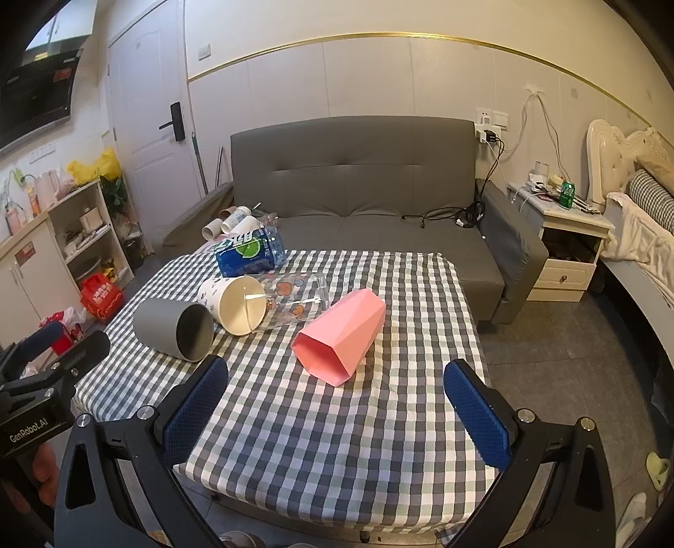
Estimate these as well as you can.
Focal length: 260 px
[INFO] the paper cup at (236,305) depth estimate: 11.6 inches
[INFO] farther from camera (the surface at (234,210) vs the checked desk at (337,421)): the surface at (234,210)
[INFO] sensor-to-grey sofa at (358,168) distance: 41.3 inches
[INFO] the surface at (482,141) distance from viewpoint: 34.9 inches
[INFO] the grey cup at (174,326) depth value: 9.5 inches
